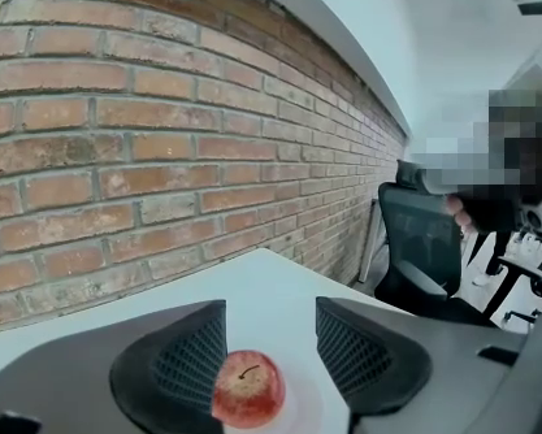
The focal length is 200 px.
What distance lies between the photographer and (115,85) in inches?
8.81

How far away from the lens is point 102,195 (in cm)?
25.7

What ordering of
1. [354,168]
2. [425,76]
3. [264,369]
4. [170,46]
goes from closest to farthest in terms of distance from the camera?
[264,369] < [170,46] < [354,168] < [425,76]

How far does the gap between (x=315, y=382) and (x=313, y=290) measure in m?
0.192

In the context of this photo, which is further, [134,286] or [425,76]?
[425,76]

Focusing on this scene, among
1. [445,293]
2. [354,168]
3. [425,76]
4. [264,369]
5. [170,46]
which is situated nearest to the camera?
[264,369]

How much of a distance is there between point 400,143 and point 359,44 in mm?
1964

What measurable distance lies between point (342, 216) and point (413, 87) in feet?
6.310

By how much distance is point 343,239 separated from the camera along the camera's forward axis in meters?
1.074

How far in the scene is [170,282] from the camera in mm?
376

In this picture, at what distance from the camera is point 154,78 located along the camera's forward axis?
264 mm

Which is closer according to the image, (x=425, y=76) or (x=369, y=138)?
(x=369, y=138)

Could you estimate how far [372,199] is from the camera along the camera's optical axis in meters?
1.371

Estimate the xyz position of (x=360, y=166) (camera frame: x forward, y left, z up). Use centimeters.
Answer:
(104.5, -51.6, 28.7)

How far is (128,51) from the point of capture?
0.216m

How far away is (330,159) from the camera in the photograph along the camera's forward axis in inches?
29.76

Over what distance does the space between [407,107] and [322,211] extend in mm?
1420

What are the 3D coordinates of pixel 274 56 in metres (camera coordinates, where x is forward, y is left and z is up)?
(0.429, -0.008, 0.425)

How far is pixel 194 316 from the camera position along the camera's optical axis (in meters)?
0.080

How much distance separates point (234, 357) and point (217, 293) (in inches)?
8.24

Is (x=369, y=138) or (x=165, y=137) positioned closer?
(x=165, y=137)

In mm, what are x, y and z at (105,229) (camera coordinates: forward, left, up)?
(272, 274, -22)

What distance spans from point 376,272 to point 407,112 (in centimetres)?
151.0
